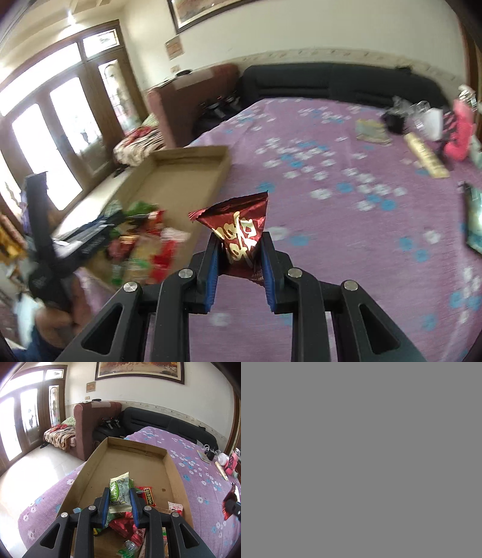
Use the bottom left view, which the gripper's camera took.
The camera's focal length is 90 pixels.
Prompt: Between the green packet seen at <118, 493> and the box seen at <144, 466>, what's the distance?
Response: Looks like 163 millimetres.

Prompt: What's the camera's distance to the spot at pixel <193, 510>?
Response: 147 millimetres.

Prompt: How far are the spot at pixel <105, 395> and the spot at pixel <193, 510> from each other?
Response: They're about 2287 millimetres apart.

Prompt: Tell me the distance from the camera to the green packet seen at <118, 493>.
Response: Close to 108 millimetres.

